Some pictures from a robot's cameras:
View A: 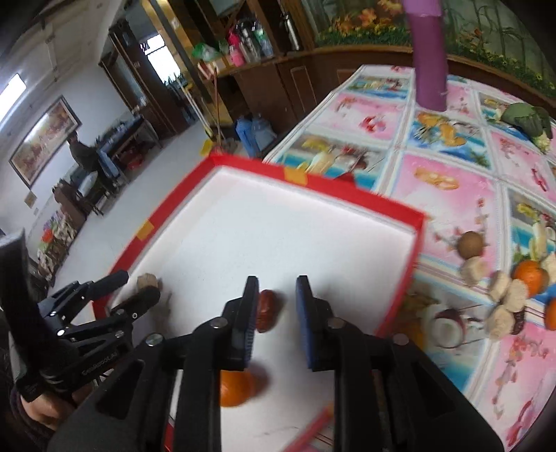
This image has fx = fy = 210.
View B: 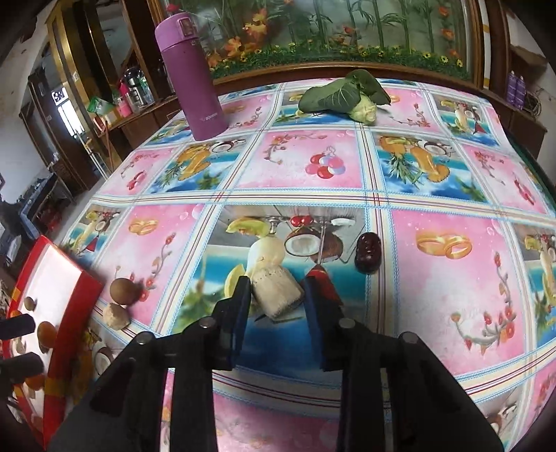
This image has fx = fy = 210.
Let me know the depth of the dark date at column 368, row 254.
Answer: 11.9 cm.
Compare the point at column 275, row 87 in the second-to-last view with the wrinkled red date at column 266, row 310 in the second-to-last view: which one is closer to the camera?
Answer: The wrinkled red date at column 266, row 310 in the second-to-last view.
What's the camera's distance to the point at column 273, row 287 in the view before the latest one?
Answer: 16.7 cm.
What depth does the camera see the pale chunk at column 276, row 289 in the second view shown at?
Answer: 11.1 cm.
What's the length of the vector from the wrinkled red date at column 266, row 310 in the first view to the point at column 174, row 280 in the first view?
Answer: 11.4 cm.
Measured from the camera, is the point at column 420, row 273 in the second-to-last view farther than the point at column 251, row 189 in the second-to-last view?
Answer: Nope.
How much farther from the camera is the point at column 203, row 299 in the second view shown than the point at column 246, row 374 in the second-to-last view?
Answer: 2.6 cm.
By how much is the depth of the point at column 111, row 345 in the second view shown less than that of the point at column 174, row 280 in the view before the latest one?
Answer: 7.9 cm.
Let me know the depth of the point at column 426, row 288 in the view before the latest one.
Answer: 12.9 cm.
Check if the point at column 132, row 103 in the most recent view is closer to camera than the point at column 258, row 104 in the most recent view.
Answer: Nope.
